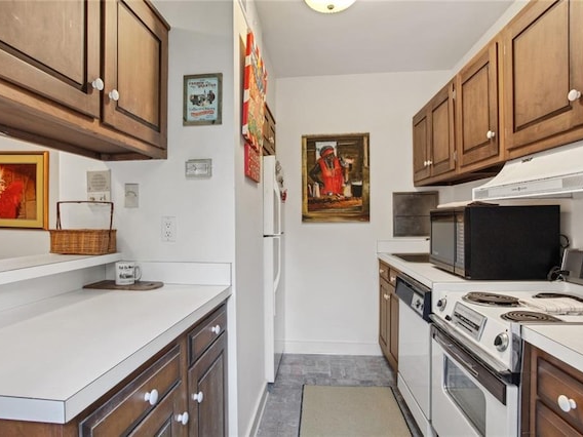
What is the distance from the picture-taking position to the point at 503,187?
1.47m

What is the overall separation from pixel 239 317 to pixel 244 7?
5.51 ft

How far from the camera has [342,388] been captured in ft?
8.03

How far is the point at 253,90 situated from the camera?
5.73ft

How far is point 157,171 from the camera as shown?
1.56m

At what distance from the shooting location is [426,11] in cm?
220

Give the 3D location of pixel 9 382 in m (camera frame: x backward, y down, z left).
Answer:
(-0.61, 0.32, 0.55)

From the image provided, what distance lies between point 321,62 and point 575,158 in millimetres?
2130

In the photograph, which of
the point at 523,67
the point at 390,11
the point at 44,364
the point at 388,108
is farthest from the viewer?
the point at 388,108

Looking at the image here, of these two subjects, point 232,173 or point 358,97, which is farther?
point 358,97

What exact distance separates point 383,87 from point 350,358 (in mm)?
2577

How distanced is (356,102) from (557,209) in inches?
76.3

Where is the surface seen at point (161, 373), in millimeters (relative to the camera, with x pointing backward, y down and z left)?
(-920, 451, 377)

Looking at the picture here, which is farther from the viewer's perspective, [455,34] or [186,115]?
[455,34]

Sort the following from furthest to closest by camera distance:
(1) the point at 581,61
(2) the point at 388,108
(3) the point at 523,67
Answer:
(2) the point at 388,108 → (3) the point at 523,67 → (1) the point at 581,61

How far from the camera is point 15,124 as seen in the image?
103 cm

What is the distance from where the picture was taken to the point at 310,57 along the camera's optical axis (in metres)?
2.77

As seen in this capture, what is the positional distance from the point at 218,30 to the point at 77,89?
0.79 meters

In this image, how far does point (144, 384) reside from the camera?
0.82 meters

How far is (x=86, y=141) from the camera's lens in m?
1.29

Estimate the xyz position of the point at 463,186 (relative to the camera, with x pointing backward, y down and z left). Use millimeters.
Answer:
(-2789, -277, -1468)

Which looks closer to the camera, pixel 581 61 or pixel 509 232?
pixel 581 61

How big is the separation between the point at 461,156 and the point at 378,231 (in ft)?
3.66
